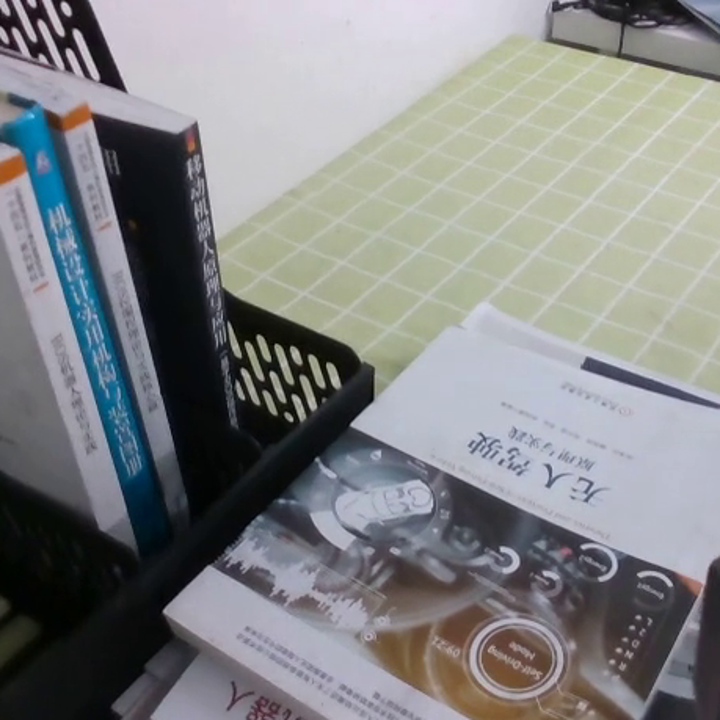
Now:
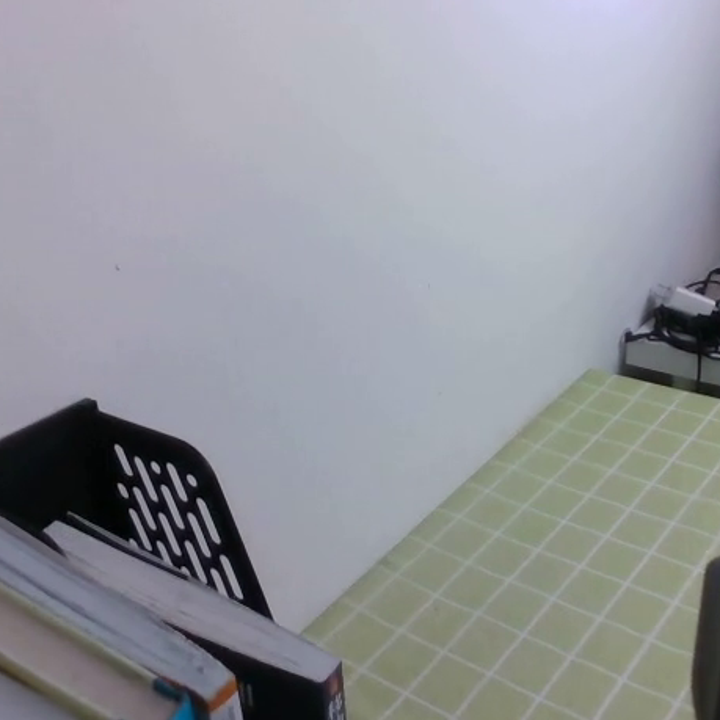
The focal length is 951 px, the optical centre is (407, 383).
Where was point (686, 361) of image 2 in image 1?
[610, 31]
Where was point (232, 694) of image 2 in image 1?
[86, 121]
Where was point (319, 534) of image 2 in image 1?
[221, 148]
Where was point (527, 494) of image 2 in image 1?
[436, 141]
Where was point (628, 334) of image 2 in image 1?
[555, 4]
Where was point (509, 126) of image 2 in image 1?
out of view
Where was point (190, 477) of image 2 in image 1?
[65, 5]
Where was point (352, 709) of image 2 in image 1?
[252, 304]
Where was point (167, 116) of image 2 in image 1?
out of view
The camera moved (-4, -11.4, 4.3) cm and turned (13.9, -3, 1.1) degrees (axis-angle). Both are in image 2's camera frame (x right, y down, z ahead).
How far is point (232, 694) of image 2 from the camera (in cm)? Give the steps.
Match in image 1: (86, 121)
Lens distortion: small
With the camera's turn undone = (86, 121) rotated by (-13.9, 3, -1.1) degrees = (148, 366)
Parallax in y = 366 - 694 = -328 px
Pixels from centre = 366 - 383 = -17 px
Depth = (focal length * move down - pixels from centre * move ahead) / parallax = (951 * (-11.4) - (-17) * 4.3) / (-328) = (-10841.4 - (-73.1)) / (-328) = -10768.3 / (-328) = 32.8 cm
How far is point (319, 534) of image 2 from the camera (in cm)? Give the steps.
Match in image 1: (221, 148)
Lens distortion: small
With the camera's turn undone = (221, 148) rotated by (-13.9, 3, -1.1) degrees = (275, 387)
Parallax in y = 387 - 534 = -147 px
Pixels from centre = 387 - 383 = 4 px
Depth = (focal length * move down - pixels from centre * move ahead) / parallax = (951 * (-11.4) - 4 * 4.3) / (-147) = (-10841.4 - 17.2) / (-147) = -10858.6 / (-147) = 73.9 cm
